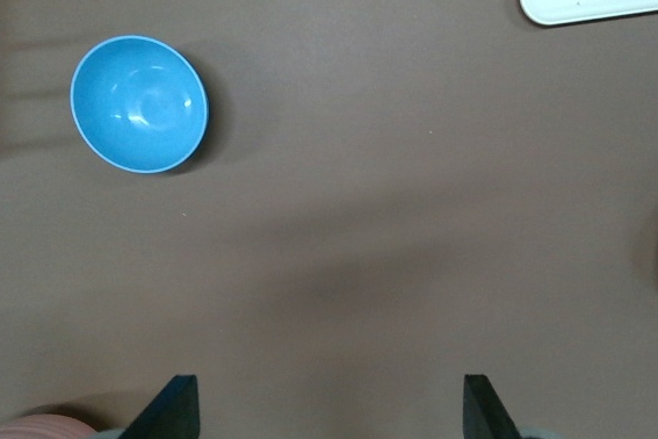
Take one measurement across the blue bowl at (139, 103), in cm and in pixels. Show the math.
Real span ≈ 13.6 cm
Edges: (139, 36), (139, 172)
Span in the image = 172 - 36 = 136 px
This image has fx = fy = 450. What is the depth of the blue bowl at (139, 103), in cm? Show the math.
Depth = focal length × real span / span in the image = 450 × 13.6 / 136 = 45.0 cm
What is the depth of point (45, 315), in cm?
55.9
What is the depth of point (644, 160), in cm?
53.7
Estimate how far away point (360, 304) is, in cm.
56.9
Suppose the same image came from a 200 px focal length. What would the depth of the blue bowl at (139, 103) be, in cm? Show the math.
Depth = focal length × real span / span in the image = 200 × 13.6 / 136 = 20.0 cm
